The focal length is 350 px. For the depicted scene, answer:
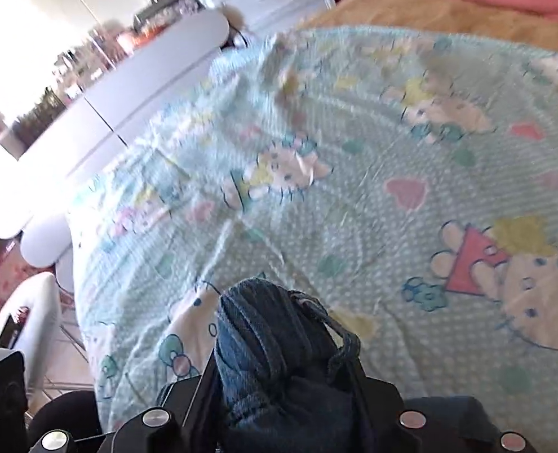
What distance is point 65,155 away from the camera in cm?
109.2

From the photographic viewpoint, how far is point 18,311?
21.11 inches

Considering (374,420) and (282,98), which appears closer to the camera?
(374,420)

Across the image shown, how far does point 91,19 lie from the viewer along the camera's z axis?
1.18 metres

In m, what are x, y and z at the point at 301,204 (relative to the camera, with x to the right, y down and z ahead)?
(0.020, -0.019, 0.298)

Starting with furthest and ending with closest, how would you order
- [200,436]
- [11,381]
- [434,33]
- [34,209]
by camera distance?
[34,209] > [434,33] > [11,381] > [200,436]

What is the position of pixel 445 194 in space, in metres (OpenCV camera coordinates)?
(0.123, -0.027, 0.236)

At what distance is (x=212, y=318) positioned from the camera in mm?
250

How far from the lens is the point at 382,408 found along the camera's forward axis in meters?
0.08

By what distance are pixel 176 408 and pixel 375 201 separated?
8.65 inches

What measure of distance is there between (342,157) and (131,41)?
141.4 centimetres

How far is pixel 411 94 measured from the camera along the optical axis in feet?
1.08

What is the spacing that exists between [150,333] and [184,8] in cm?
134.4

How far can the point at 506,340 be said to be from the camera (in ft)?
0.51

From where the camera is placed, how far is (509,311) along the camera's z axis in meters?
0.17

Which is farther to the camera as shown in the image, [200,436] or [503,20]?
[503,20]

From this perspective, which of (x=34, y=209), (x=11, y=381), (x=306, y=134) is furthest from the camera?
(x=34, y=209)

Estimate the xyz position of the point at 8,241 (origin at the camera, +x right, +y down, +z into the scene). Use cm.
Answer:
(-117.6, 2.5, 117.0)

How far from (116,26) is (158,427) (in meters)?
1.68

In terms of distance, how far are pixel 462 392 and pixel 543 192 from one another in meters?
0.16

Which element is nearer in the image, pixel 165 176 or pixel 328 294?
pixel 328 294

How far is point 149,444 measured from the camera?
2.50 inches

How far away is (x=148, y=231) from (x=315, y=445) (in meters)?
0.33
